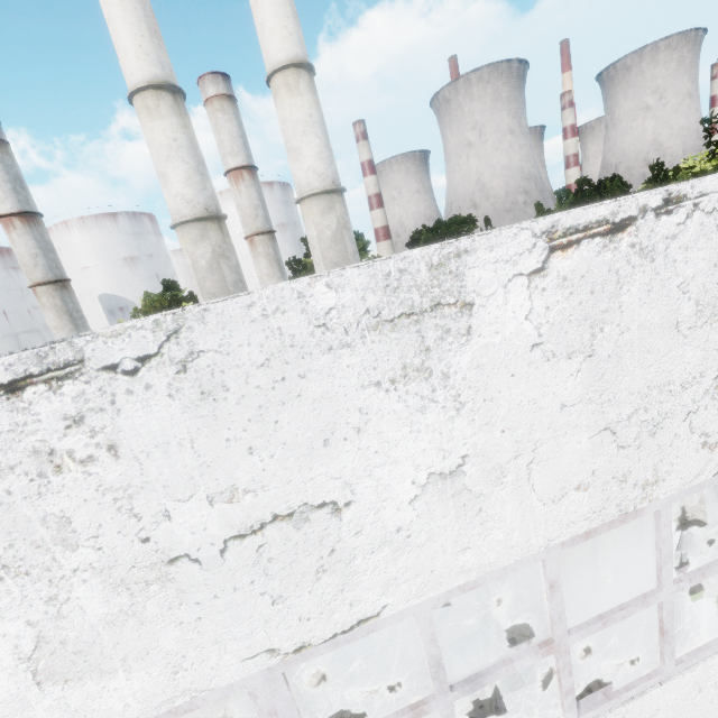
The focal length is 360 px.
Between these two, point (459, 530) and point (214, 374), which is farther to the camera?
point (459, 530)

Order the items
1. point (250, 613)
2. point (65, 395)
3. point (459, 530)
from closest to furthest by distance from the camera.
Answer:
point (65, 395)
point (250, 613)
point (459, 530)

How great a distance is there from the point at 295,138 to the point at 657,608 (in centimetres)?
2223

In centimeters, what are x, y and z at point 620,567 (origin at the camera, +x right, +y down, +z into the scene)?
(598, 475, 820)

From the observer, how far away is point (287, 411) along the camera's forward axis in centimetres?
246

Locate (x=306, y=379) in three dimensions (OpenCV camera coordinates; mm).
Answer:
(-355, 141, 2445)

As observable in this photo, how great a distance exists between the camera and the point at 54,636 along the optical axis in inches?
94.8

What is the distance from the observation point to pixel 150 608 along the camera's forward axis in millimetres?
2521

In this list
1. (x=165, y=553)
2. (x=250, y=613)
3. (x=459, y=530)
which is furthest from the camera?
(x=459, y=530)

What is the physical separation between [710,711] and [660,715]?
0.87 m

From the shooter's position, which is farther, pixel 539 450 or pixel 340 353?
pixel 539 450

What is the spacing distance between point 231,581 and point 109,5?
2505 centimetres

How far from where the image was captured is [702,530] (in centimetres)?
857

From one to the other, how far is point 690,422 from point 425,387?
107 inches

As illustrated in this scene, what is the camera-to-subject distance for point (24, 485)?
2182mm

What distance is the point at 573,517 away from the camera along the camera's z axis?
3258mm

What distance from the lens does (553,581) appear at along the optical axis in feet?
11.2

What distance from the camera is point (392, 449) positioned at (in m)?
2.70

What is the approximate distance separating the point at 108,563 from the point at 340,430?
5.80ft

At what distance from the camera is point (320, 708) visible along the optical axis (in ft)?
22.8

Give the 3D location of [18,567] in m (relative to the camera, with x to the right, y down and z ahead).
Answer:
(-2.15, 1.31, 2.27)

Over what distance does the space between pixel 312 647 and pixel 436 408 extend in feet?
7.17

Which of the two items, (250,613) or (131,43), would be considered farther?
(131,43)
